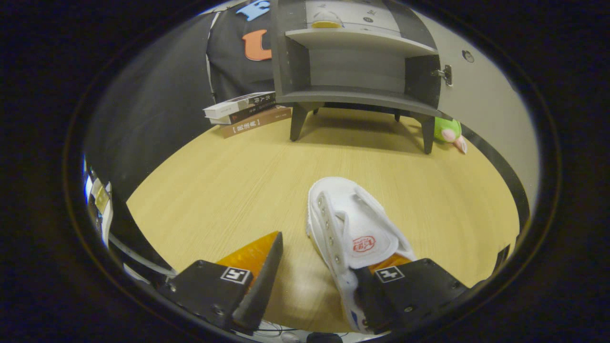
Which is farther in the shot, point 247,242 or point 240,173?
point 240,173

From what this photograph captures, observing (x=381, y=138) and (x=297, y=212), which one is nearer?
(x=297, y=212)

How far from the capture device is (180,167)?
300 mm

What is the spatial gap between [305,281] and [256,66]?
3.154 ft

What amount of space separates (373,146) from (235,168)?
0.318 metres

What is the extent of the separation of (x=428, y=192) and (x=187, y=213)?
0.416 meters

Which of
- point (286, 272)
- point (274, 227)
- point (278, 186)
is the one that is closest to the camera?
point (286, 272)

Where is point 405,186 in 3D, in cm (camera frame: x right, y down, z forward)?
(16.9, 2.6, 23.0)

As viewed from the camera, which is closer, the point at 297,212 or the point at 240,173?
the point at 297,212

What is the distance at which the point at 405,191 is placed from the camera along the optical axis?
0.221 m

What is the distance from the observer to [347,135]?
0.396m

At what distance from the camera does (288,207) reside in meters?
0.203

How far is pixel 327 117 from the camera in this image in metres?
0.525

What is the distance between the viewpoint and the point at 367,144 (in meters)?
0.354

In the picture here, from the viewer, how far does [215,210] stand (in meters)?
0.194

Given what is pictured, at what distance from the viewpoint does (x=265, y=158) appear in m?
0.316

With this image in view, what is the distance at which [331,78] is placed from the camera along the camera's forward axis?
1.508 ft

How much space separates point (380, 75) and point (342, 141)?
0.366 metres

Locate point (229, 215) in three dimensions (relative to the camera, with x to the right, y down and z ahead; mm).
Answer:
(-113, 68, 188)

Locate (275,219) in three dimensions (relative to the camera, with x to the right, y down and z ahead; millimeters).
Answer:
(-44, 68, 186)

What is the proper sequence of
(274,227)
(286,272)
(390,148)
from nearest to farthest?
(286,272) < (274,227) < (390,148)

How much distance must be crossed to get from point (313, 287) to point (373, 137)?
406mm

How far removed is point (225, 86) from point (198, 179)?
0.812 m
